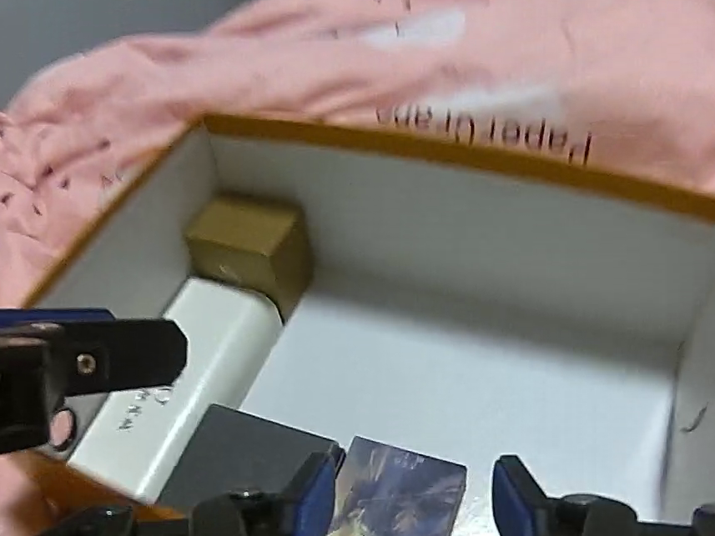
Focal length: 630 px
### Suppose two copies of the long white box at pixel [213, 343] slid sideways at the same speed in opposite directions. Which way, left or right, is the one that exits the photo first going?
left

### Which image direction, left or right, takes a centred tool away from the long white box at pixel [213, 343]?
right

